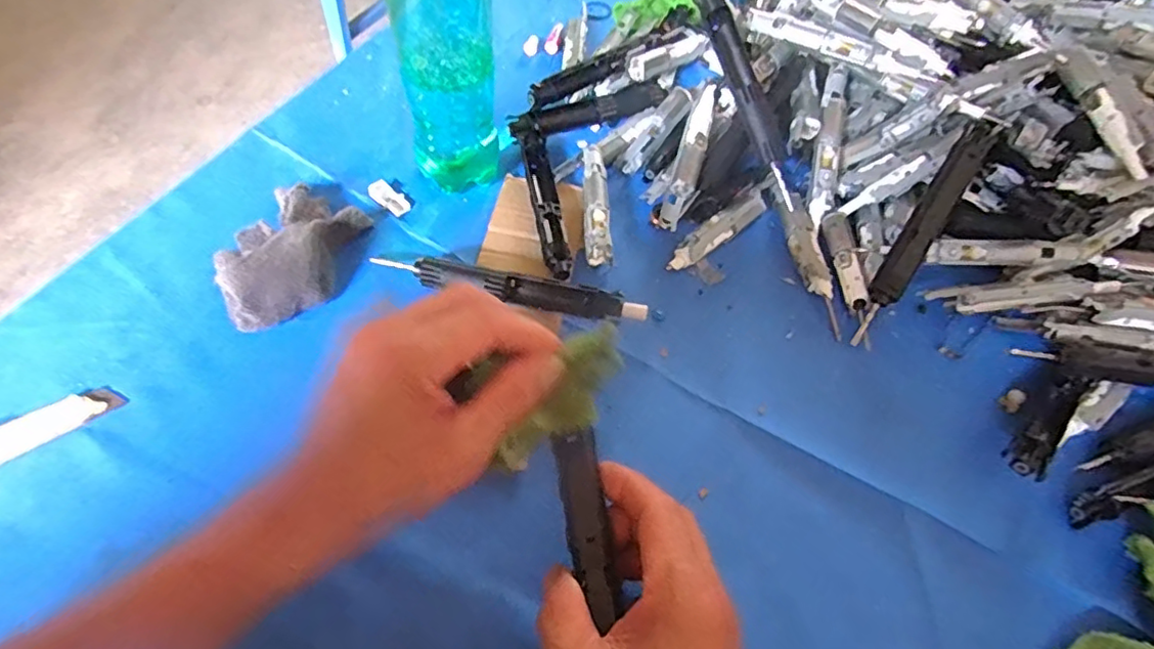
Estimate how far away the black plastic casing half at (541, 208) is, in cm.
45.0
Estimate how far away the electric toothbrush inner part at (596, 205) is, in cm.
44.6
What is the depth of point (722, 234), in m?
0.432
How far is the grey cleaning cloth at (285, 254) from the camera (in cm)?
39.5
